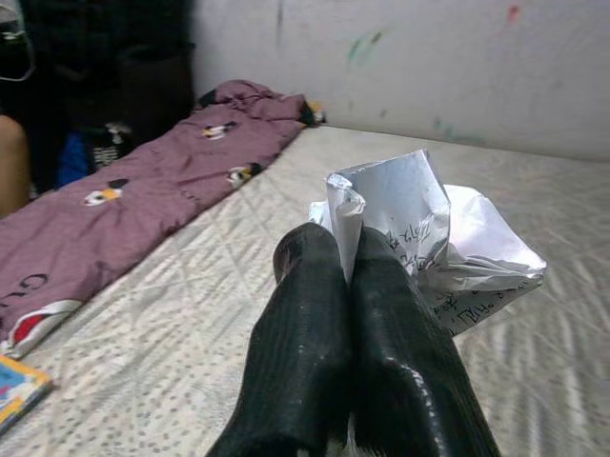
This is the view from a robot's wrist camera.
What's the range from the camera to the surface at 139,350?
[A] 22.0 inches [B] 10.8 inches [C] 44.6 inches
A
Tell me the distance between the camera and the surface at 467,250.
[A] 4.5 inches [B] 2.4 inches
A
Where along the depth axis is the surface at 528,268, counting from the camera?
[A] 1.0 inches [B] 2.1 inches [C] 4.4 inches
C
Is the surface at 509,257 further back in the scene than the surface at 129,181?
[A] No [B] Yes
A
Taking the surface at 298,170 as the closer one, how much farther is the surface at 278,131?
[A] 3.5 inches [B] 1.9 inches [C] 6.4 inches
C
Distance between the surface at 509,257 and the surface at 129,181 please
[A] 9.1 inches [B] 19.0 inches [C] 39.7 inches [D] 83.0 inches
C
